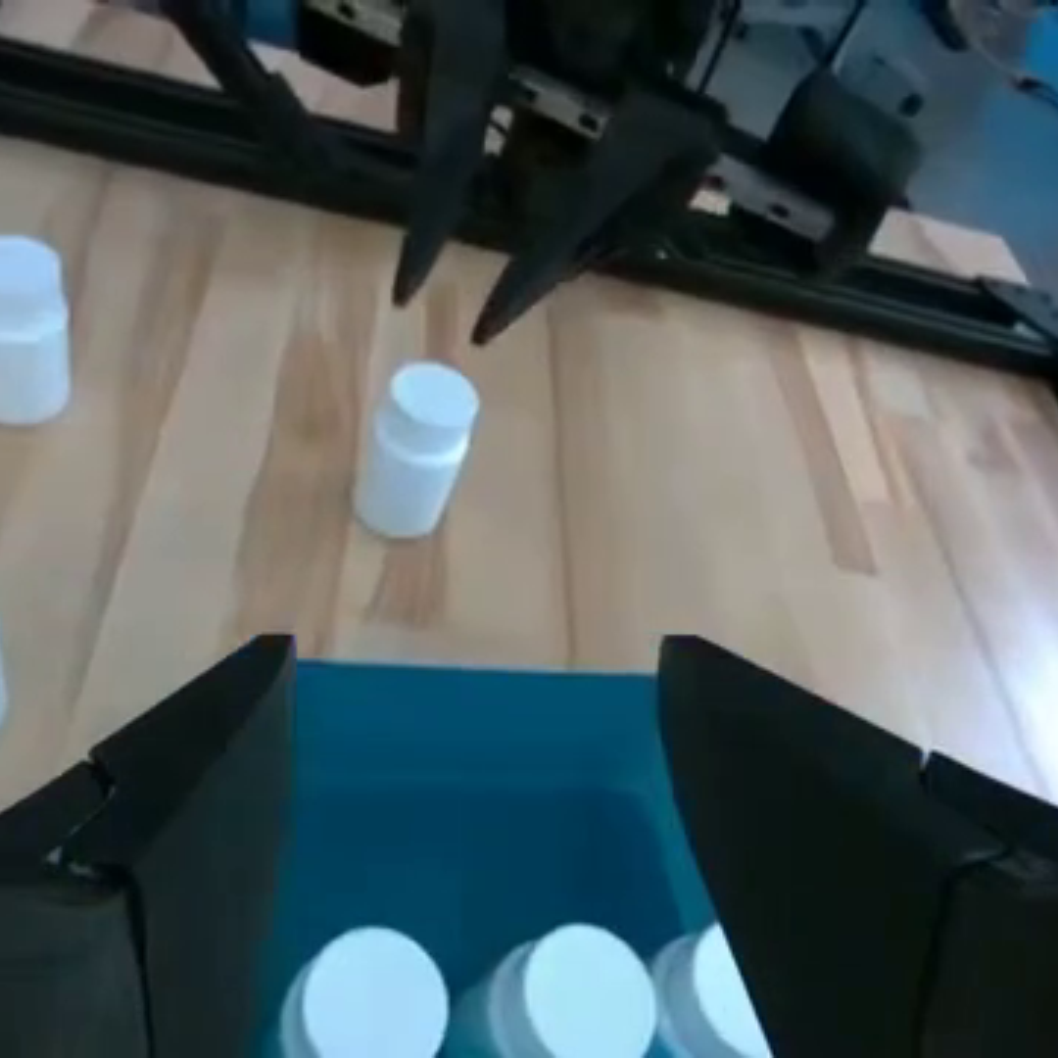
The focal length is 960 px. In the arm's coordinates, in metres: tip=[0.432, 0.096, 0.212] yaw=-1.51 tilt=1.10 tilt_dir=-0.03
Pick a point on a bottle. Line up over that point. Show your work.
Bottle: at (415, 442)
Where the gripper would land: (347, 1025)
Error right in the image ≈ 0.019 m
Error up in the image ≈ 0.216 m
Image right, in the arm's axes = (cos(yaw), sin(yaw)) = (cos(-1.51), sin(-1.51)) = (0.061, -0.998)
Image up, in the arm's axes = (-sin(yaw), cos(yaw)) = (0.998, 0.061)
Move = error right × image right + error up × image up = 0.019 × (0.061, -0.998) + 0.216 × (0.998, 0.061) = (0.217, -0.006) m
New position = tip + move = (0.432, 0.096) + (0.217, -0.006) = (0.649, 0.090) m
Length of the move = √(0.217² + (-0.006)²) = 0.217 m
Lined up before moving (within 0.02 m)? 0.217 ≥ 0.02, so no
